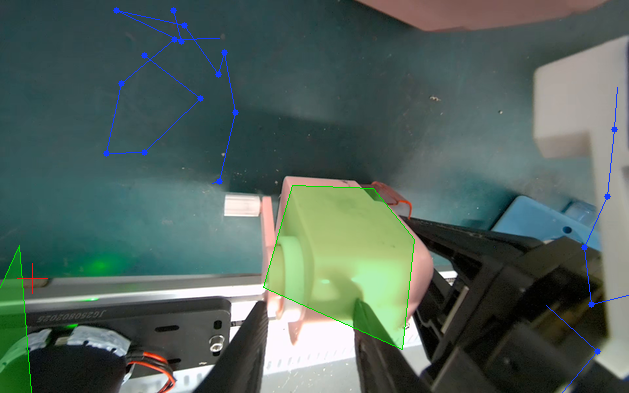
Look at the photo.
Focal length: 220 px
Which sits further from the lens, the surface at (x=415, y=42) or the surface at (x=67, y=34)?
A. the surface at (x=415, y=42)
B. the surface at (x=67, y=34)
A
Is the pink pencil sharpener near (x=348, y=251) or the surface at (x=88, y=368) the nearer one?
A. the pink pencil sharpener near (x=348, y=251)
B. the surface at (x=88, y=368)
A
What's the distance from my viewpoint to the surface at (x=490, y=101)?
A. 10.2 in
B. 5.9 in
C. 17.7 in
B
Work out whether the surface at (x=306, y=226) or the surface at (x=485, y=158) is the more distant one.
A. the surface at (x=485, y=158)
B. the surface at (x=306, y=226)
A
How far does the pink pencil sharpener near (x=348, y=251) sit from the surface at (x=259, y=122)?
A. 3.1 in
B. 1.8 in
A
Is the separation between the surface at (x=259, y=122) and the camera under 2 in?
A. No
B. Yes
A
